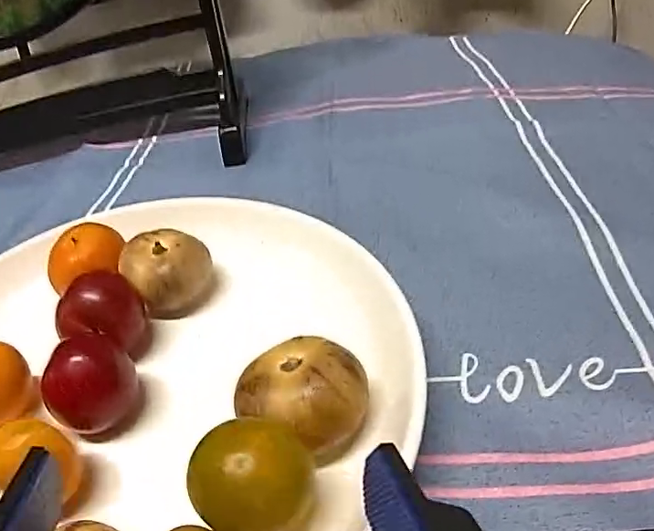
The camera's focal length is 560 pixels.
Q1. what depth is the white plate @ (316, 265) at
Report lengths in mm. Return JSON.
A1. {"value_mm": 252}

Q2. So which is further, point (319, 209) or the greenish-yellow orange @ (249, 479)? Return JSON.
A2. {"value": "point (319, 209)"}

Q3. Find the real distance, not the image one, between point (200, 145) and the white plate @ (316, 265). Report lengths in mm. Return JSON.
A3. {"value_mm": 247}

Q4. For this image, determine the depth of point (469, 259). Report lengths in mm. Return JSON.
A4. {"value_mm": 274}

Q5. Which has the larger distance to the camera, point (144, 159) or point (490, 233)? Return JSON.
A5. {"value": "point (144, 159)"}

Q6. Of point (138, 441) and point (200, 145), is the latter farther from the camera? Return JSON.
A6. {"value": true}

